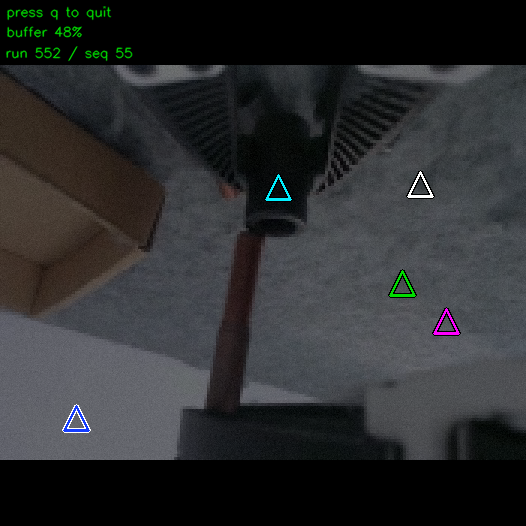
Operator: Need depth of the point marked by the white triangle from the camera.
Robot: Close to 7.6 in.
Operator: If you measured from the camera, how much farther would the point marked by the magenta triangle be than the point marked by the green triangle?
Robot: About 1.9 in further away.
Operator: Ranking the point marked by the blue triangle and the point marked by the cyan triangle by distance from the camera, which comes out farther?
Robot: The point marked by the blue triangle.
